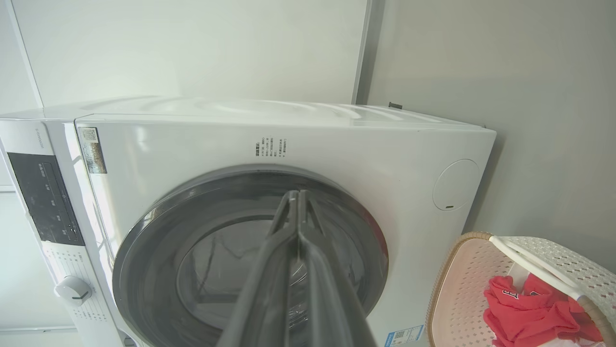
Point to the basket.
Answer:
(462, 289)

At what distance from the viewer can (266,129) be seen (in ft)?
0.908
